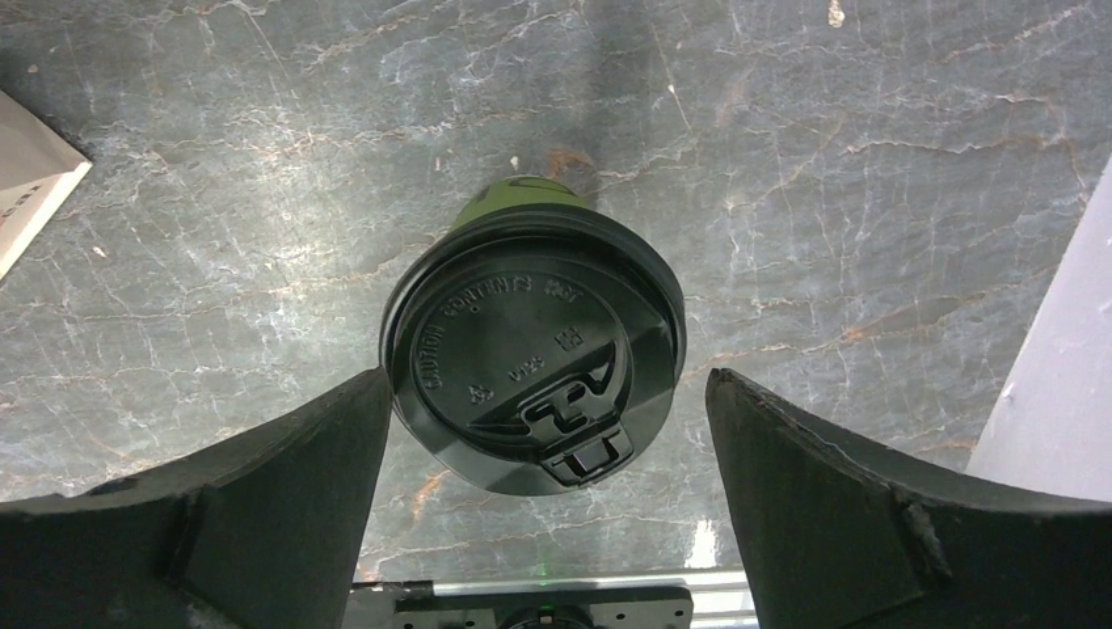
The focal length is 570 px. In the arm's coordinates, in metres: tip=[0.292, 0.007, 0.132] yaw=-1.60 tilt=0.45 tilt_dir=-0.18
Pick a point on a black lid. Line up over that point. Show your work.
Black lid: pixel (534, 343)
Spot straight below the gripper: (545, 369)
Gap right in the image: about -0.003 m
Gap up in the image: about 0.008 m
Image right, in the arm's axes = (cos(yaw), sin(yaw)) = (cos(-1.60), sin(-1.60)) = (-0.029, -1.000)
Image up, in the arm's axes = (-sin(yaw), cos(yaw)) = (1.000, -0.029)
Move = gap right * image right + gap up * image up = -0.003 * (-0.029, -1.000) + 0.008 * (1.000, -0.029) = (0.008, 0.003) m
New position = tip + move = (0.292, 0.007) + (0.008, 0.003) = (0.300, 0.010) m
Distance to move = sqrt(0.008^2 + 0.003^2) = 0.009 m
Lined up already (within 0.02 m)? 0.009 < 0.02, so yes
